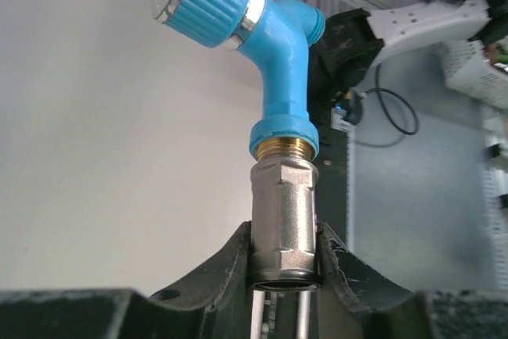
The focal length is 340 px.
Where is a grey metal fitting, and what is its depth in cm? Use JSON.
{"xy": [284, 175], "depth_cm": 11.8}
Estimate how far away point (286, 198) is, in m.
0.117
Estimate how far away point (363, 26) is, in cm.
44.7
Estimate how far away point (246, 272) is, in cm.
10.3
